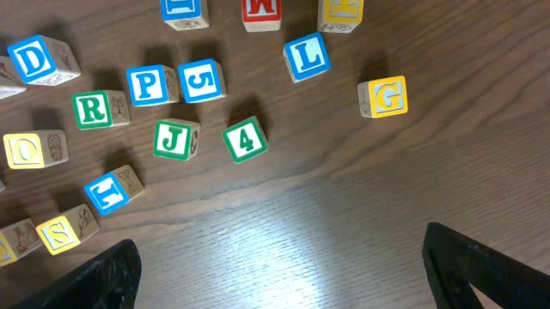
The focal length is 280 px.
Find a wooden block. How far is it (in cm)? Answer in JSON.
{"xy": [37, 150], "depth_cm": 23.2}
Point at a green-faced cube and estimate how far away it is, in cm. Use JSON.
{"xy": [100, 106], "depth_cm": 22.6}
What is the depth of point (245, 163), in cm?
26.5
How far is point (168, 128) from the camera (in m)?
0.229
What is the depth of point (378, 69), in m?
0.250
